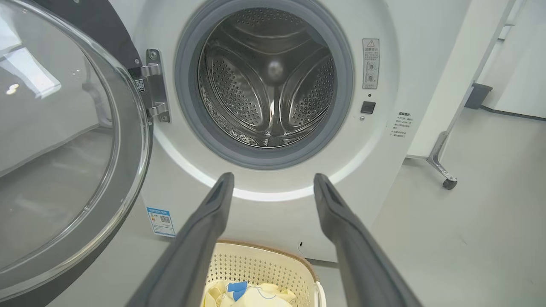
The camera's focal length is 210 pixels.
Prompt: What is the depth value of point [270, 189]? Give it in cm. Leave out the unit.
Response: 49.6

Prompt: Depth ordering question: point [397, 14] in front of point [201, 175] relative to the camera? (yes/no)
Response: yes

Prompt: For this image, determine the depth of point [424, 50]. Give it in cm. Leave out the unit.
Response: 31.0

